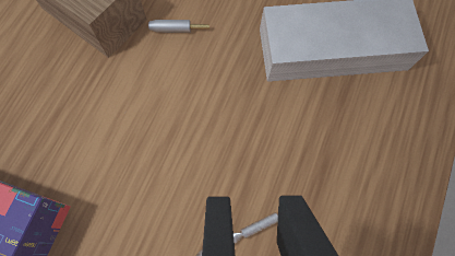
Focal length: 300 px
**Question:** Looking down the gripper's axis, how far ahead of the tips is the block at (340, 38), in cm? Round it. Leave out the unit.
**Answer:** 16

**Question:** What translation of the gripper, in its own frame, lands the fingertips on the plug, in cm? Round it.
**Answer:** left 5; up 9; forward 19

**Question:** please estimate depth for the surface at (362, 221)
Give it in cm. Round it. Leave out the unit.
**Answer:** 24

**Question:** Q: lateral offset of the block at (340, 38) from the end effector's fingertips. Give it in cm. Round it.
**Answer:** right 9

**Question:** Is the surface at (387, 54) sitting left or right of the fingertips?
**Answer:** right

